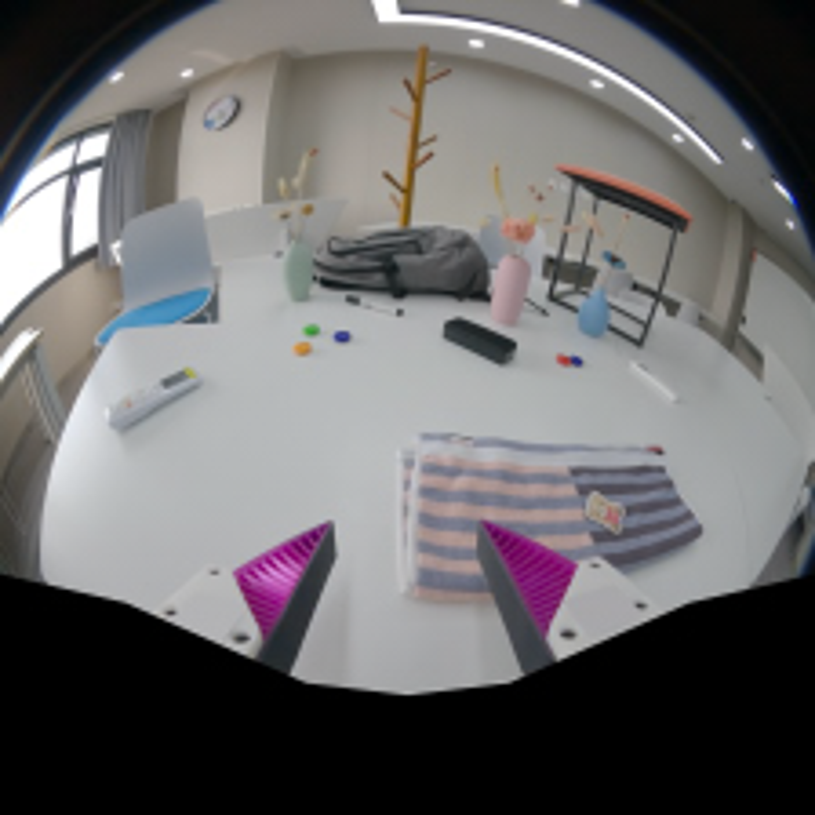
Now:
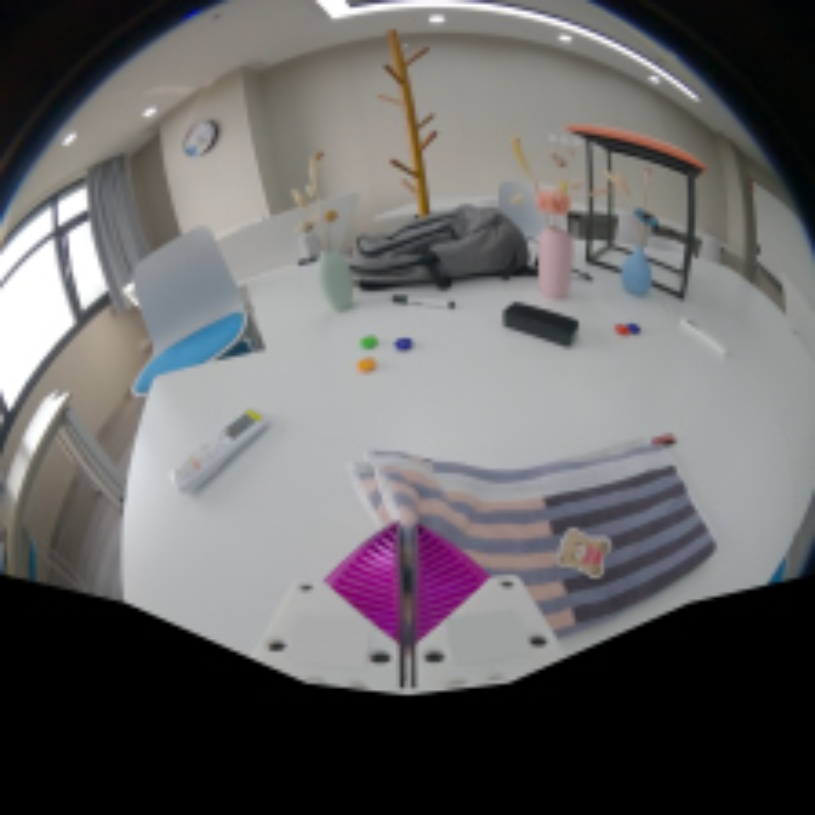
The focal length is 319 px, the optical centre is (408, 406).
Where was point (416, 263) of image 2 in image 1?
[376, 269]
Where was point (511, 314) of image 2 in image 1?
[451, 327]
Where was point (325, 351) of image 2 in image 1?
[270, 331]
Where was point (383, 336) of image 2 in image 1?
[326, 327]
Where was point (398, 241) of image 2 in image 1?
[365, 247]
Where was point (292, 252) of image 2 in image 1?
[272, 244]
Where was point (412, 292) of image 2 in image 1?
[367, 296]
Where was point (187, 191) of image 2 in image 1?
[194, 162]
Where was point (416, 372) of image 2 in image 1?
[346, 362]
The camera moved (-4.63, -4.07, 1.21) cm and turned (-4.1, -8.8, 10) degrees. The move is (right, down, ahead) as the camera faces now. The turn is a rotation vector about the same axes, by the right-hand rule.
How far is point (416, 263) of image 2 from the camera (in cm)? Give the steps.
Match in image 1: (376, 269)
Lens distortion: too large to triangulate
Estimated depth ≈ 68.8 cm
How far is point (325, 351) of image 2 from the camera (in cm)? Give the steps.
Match in image 1: (270, 331)
Lens distortion: too large to triangulate
Estimated depth ≈ 56.8 cm
